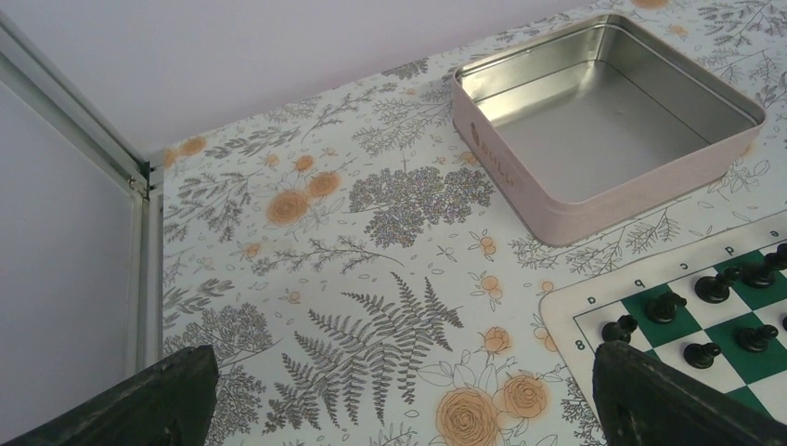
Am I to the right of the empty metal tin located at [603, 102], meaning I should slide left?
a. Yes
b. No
b

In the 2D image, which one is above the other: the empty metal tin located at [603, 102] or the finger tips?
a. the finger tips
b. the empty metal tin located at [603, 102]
b

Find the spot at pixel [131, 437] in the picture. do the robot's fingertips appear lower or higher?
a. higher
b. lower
a

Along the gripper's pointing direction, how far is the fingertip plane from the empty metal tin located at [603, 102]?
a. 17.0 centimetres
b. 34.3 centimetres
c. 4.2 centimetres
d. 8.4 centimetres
b

